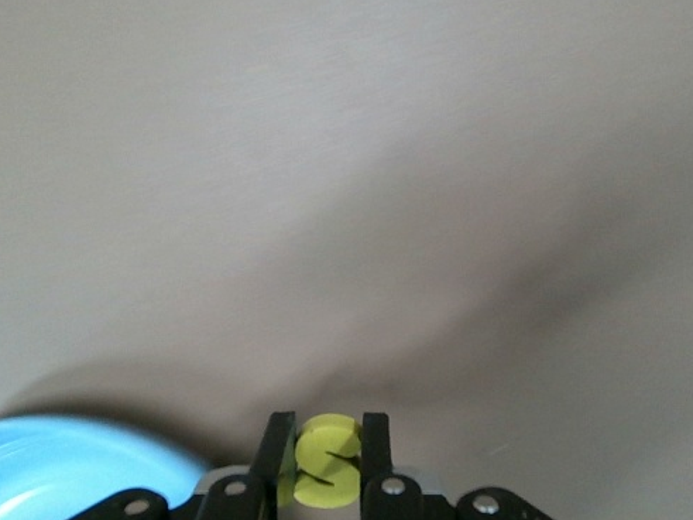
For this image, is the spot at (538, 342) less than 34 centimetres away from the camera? yes
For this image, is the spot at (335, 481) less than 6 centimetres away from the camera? no
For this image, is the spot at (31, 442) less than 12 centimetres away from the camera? no
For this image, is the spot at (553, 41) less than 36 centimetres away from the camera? yes
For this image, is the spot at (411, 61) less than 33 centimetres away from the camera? yes
